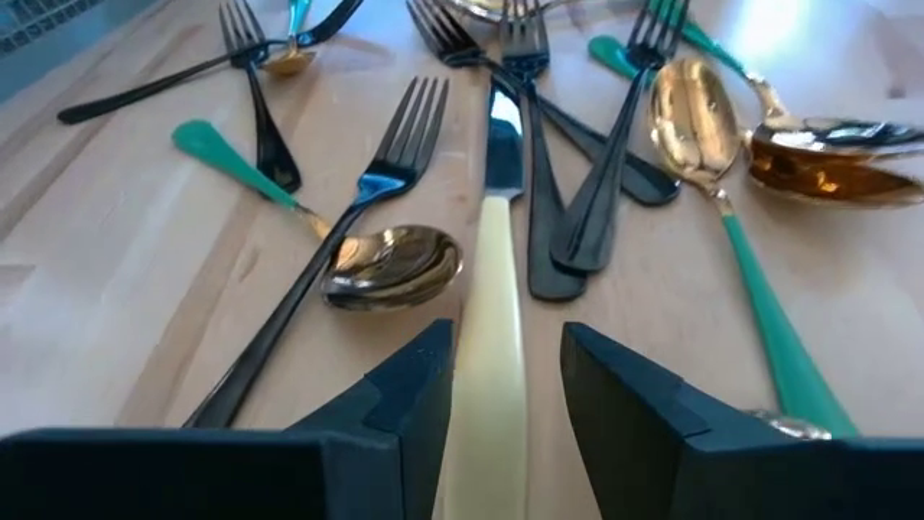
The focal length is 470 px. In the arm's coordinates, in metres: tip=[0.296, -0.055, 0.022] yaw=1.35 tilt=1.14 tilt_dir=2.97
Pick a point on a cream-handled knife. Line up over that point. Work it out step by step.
Cream-handled knife: at (491, 312)
Spot straight below the gripper: (514, 395)
Offset right in the picture ≈ -0.004 m
Offset up in the picture ≈ 0.028 m
Picture right, in the arm's axes = (cos(yaw), sin(yaw)) = (cos(1.35), sin(1.35)) = (0.219, 0.976)
Picture up, in the arm's axes = (-sin(yaw), cos(yaw)) = (-0.976, 0.219)
Move = offset right × picture right + offset up × picture up = -0.004 × (0.219, 0.976) + 0.028 × (-0.976, 0.219) = (-0.028, 0.002) m
Goal = tip + move = (0.296, -0.055) + (-0.028, 0.002) = (0.268, -0.053) m
Length of the move = √((-0.028)² + 0.002²) = 0.028 m
Lined up before moving (within 0.02 m)? 0.028 ≥ 0.02, so no
